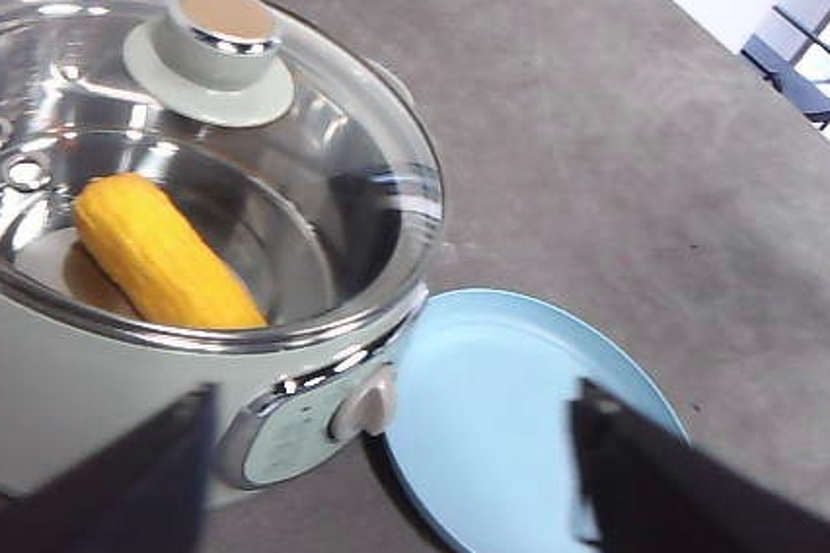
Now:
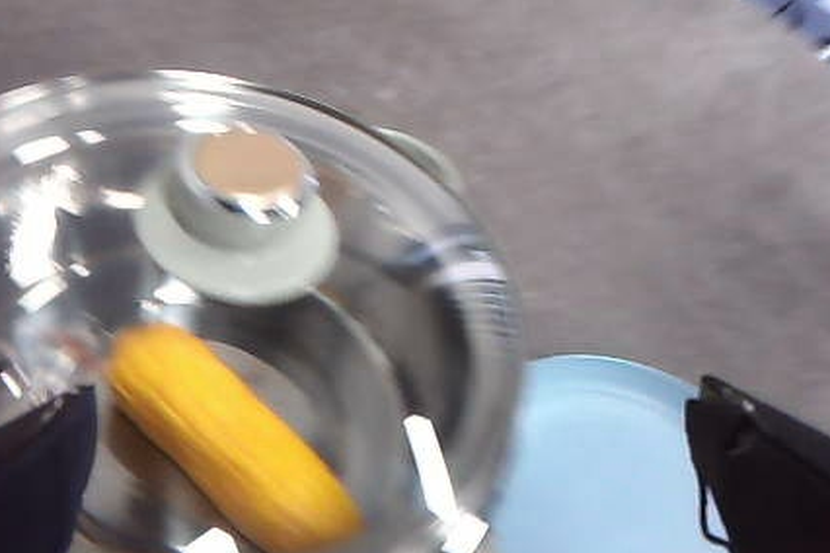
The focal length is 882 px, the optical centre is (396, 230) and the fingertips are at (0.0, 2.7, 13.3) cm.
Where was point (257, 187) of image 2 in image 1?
[231, 31]
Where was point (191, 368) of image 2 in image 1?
[152, 207]
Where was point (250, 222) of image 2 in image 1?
[219, 52]
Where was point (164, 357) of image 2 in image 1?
[129, 195]
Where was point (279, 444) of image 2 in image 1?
[217, 277]
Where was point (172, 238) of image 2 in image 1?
[151, 66]
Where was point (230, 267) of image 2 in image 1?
[197, 93]
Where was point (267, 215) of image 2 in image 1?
[235, 47]
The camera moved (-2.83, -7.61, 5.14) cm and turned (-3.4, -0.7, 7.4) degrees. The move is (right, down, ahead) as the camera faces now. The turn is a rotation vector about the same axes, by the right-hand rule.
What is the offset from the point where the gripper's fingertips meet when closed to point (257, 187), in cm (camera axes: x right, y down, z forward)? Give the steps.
Same point in image 1: (231, 31)
Lens distortion: small
Without the rotation = (231, 31) rotated by (3.4, 0.7, -7.4) degrees = (212, -1)
Parallax in y = -1 - 187 = -188 px
Pixels from centre = -1 - 230 = -231 px
Depth = (focal length × move down - pixels from centre × move ahead) / parallax = (882 × (-7.61) - (-231) × 5.14) / (-188) = (-6712.02 - (-1187.34)) / (-188) = -5524.68 / (-188) = 29.4 cm
Right of the camera = (x - centre x) × depth / focal length = (257 - 396) × 29.4 / 882 = -4.6 cm
Down from the camera = (y - centre y) × depth / focal length = (187 - 230) × 29.4 / 882 = -1.4 cm
From the fingertips = (right, down, depth) - fingertips = (-4.6, -1.4, 29.4) - (0.0, 2.7, 13.3) = (-4.6, -4.1, 16.1) cm
If I closed now, would that point be between the fingertips? no
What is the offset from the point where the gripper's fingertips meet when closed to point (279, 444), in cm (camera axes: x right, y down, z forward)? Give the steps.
Same point in image 1: (217, 277)
Lens distortion: small
Without the rotation = (217, 277) rotated by (3.4, 0.7, -7.4) degrees = (233, 247)
Parallax in y = 247 - 444 = -197 px
Pixels from centre = 247 - 230 = 17 px
Depth = (focal length × move down - pixels from centre × move ahead) / parallax = (882 × (-7.61) - 17 × 5.14) / (-197) = (-6712.02 - 87.38) / (-197) = -6799.4 / (-197) = 34.5 cm
Right of the camera = (x - centre x) × depth / focal length = (279 - 396) × 34.5 / 882 = -4.6 cm
Down from the camera = (y - centre y) × depth / focal length = (444 - 230) × 34.5 / 882 = 8.4 cm
From the fingertips = (right, down, depth) - fingertips = (-4.6, 8.4, 34.5) - (0.0, 2.7, 13.3) = (-4.6, 5.7, 21.2) cm
If I closed now, would that point be between the fingertips? no
